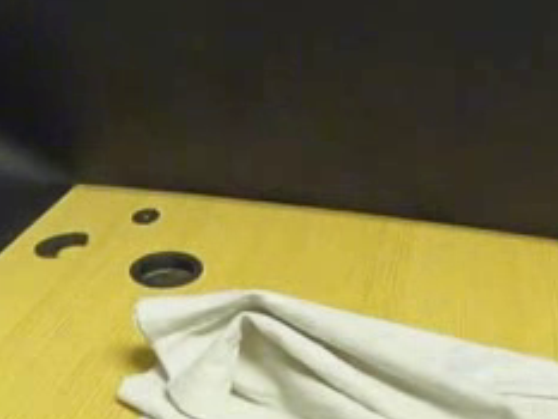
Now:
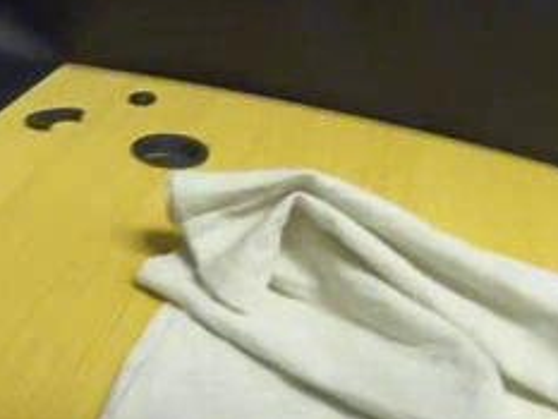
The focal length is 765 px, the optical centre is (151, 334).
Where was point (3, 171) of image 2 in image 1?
[15, 298]
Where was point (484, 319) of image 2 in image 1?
[429, 415]
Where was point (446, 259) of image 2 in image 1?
[386, 362]
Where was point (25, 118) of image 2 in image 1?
[35, 246]
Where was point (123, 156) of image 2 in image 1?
[122, 277]
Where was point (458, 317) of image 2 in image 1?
[401, 415]
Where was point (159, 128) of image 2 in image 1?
[158, 246]
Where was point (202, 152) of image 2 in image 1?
[197, 266]
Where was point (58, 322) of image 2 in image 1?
out of view
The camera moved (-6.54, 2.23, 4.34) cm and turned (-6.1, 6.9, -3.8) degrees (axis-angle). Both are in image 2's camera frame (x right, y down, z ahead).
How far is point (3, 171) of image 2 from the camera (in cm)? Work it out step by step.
Same point in image 1: (15, 298)
Lens distortion: too large to triangulate
Depth ≈ 49.4 cm
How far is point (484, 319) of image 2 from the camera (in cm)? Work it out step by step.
Same point in image 1: (429, 415)
Lens distortion: too large to triangulate
Depth ≈ 35.7 cm
